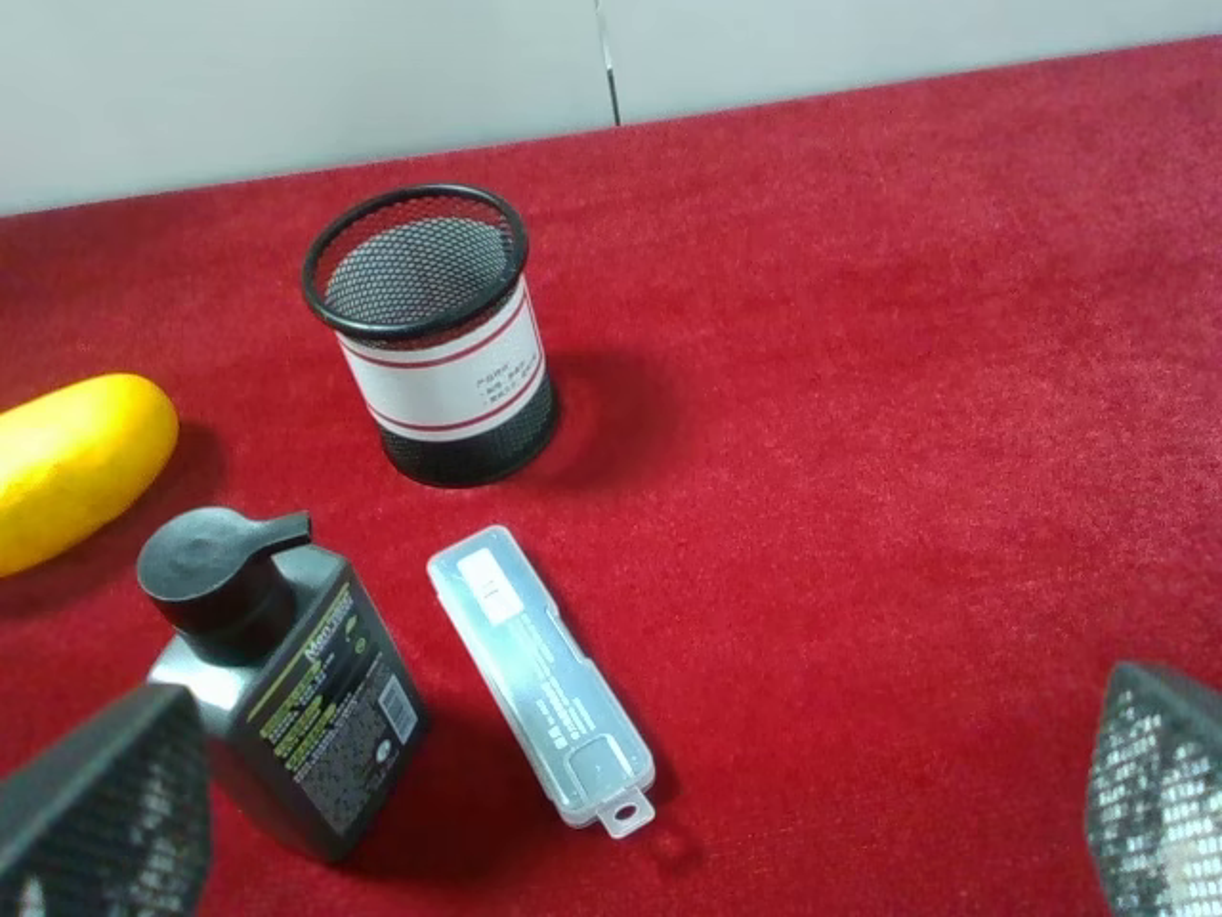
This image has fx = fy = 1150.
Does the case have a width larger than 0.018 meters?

yes

